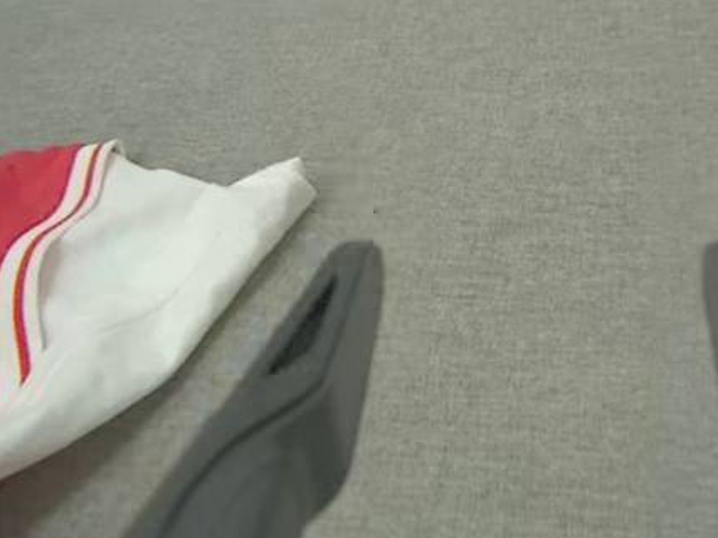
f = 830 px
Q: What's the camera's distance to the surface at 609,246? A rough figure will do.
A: approx. 24 centimeters
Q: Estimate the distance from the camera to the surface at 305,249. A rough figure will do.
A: approx. 28 centimeters
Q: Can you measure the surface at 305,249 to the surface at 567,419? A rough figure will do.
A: approx. 11 centimeters
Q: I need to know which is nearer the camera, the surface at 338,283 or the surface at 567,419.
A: the surface at 338,283
